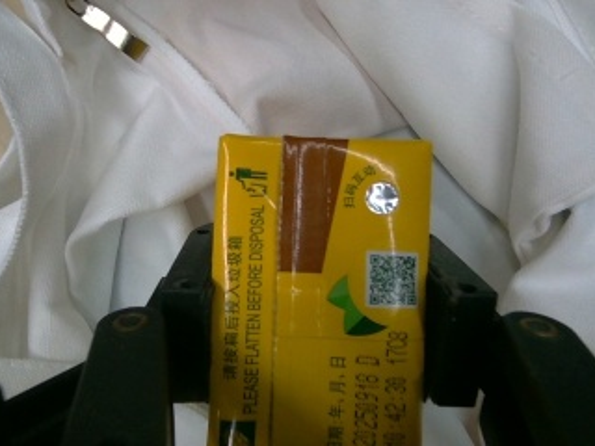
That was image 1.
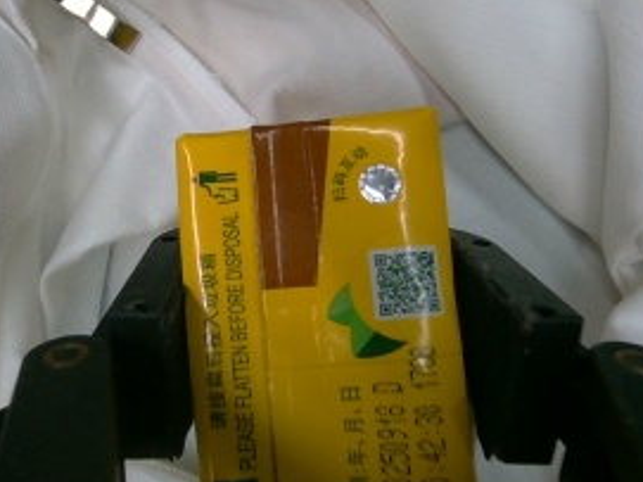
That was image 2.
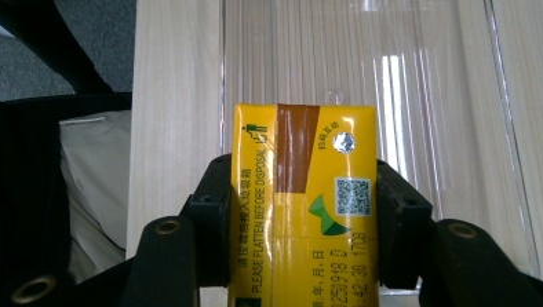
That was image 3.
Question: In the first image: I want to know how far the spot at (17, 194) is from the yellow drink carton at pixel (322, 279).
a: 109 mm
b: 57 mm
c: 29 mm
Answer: a

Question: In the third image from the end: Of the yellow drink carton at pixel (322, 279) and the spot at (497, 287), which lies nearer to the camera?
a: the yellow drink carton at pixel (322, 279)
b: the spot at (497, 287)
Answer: a

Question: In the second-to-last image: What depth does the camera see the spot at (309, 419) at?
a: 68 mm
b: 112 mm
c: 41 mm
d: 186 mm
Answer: a

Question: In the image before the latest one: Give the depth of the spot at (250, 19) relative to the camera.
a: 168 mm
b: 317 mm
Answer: a

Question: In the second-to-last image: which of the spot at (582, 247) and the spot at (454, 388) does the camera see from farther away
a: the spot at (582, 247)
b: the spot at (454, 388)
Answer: a

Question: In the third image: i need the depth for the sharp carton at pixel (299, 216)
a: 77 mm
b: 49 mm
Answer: a

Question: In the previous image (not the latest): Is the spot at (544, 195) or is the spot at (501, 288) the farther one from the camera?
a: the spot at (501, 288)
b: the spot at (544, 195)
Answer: b

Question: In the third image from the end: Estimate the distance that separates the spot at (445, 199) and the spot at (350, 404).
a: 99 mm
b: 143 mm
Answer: b

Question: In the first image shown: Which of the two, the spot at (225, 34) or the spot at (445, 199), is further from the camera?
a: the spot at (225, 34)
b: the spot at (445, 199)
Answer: b

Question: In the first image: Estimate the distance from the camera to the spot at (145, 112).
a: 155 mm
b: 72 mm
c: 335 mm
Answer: a

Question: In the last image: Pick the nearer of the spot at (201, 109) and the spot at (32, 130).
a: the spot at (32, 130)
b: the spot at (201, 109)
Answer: b

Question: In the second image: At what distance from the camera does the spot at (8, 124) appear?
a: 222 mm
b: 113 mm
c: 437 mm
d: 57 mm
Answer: b

